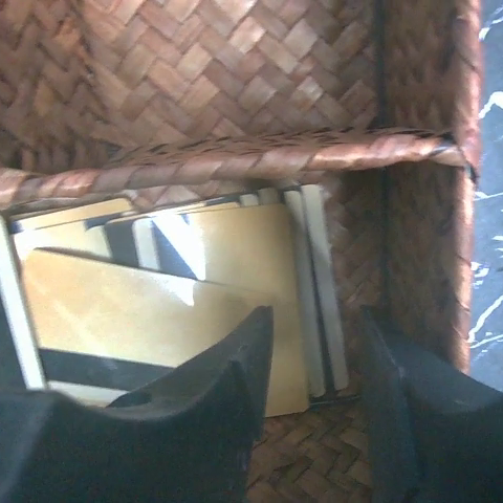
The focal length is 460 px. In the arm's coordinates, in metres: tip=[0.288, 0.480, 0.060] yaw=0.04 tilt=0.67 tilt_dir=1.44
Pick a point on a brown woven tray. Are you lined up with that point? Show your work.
Brown woven tray: at (59, 102)
Where the gripper would land, going straight down: (292, 296)
Offset right in the picture: about -0.069 m
Offset up in the picture: about 0.066 m
Picture right, in the arm's axes = (cos(yaw), sin(yaw)) = (cos(0.04), sin(0.04)) = (0.999, 0.040)
Picture up, in the arm's axes = (-sin(yaw), cos(yaw)) = (-0.040, 0.999)
Move = offset right * picture right + offset up * picture up = -0.069 * (0.999, 0.040) + 0.066 * (-0.040, 0.999) = (-0.072, 0.063) m
Target = tip + move = (0.288, 0.480) + (-0.072, 0.063) = (0.216, 0.543) m
Distance to move = sqrt((-0.072)^2 + 0.063^2) = 0.096 m
Lined up (within 0.02 m)? 0.096 >= 0.02, so no
